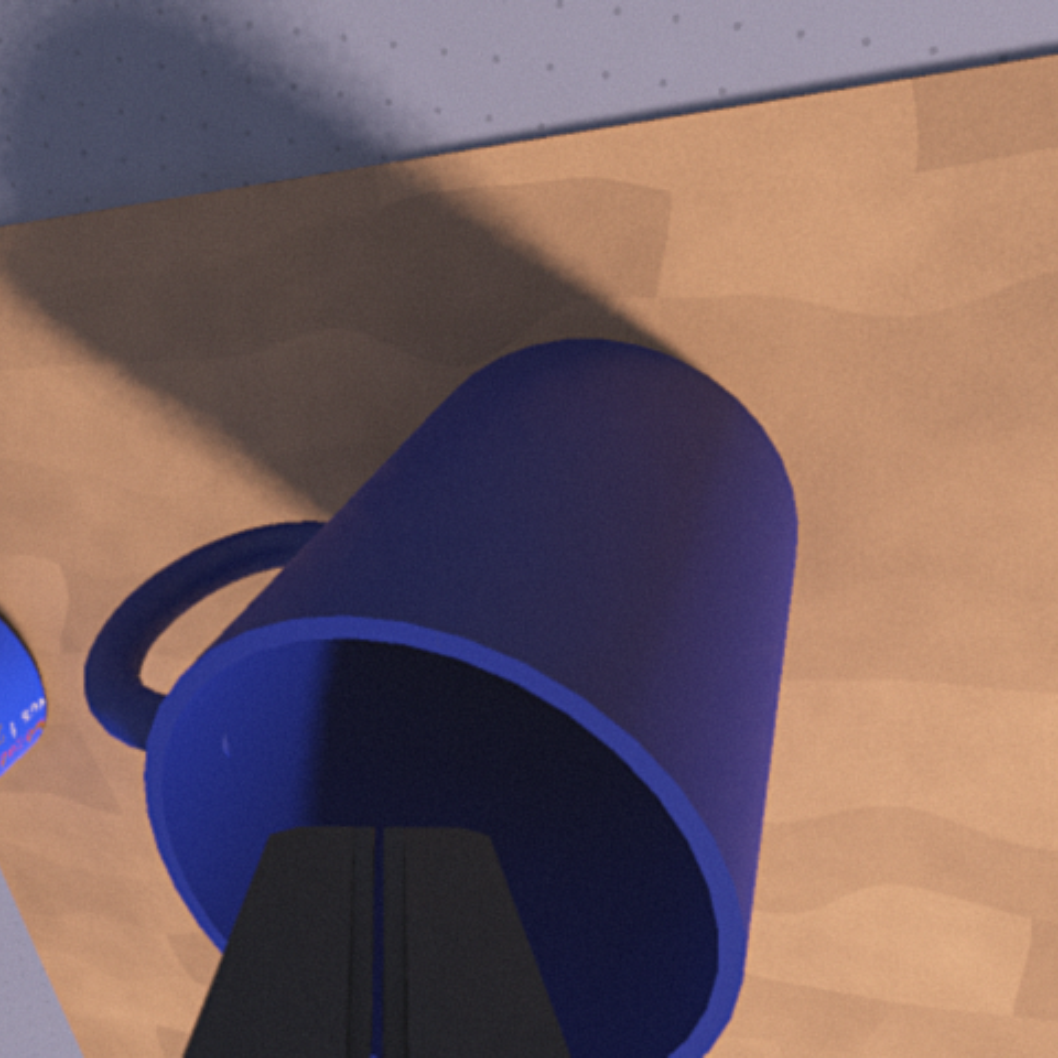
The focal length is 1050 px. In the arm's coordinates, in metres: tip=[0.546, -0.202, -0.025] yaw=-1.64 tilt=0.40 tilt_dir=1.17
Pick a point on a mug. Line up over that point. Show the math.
Mug: pixel (545, 578)
Going straight down, the gripper lands at: (481, 656)
Offset right in the image ≈ 0.002 m
Offset up in the image ≈ 0.001 m
Image right, in the arm's axes = (cos(yaw), sin(yaw)) = (cos(-1.64), sin(-1.64)) = (-0.069, -0.998)
Image up, in the arm's axes = (-sin(yaw), cos(yaw)) = (0.998, -0.069)
Move = offset right · image right + offset up · image up = 0.002 · (-0.069, -0.998) + 0.001 · (0.998, -0.069) = (0.001, -0.002) m
Goal = tip + move = (0.546, -0.202) + (0.001, -0.002) = (0.547, -0.204) m
Length of the move = √(0.001² + (-0.002)²) = 0.002 m
Already lined up (within 0.02 m)? 0.002 < 0.02, so yes
